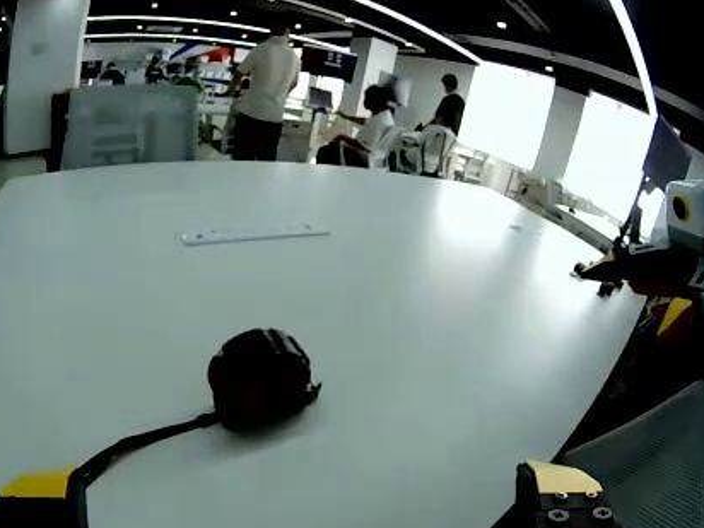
camera range to the tape measure at (260, 378) (cm): 28.0
nearer of point (62, 185) and point (117, 96): point (62, 185)
the tape measure at (260, 378) to point (547, 190) dist (cm): 418.9
